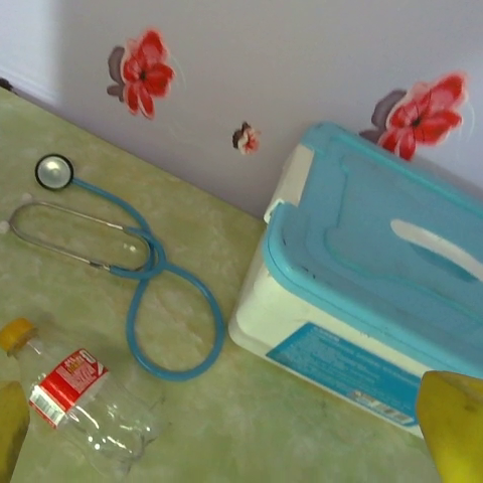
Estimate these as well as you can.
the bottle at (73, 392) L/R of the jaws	Left
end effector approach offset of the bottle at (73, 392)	16.0cm
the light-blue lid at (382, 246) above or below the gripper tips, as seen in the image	Above
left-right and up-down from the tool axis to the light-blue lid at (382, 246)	Right 14.9cm, down 7.7cm
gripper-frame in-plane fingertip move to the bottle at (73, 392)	Left 11.2cm, down 16.5cm
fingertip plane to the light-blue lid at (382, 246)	24.6cm
